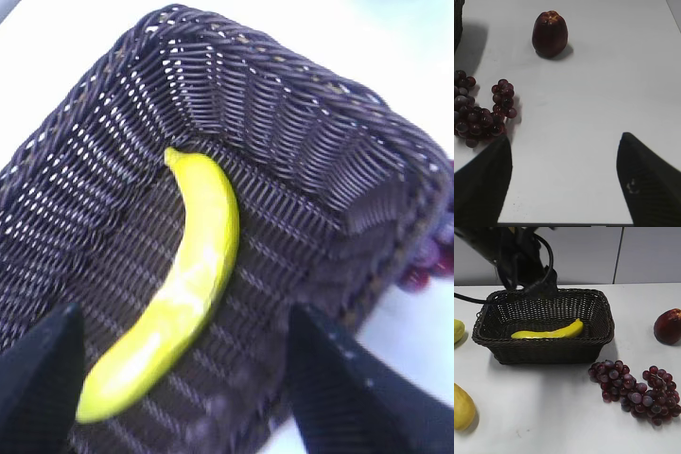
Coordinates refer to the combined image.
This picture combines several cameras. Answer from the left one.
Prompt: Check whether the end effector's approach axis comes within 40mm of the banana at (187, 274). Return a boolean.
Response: false

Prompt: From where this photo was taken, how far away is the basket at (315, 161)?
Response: It's 277mm away.

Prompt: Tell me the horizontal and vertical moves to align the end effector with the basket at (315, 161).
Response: Slide 81mm right and 4mm up.

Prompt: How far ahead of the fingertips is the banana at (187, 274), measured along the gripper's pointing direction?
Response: I'd say 159mm.

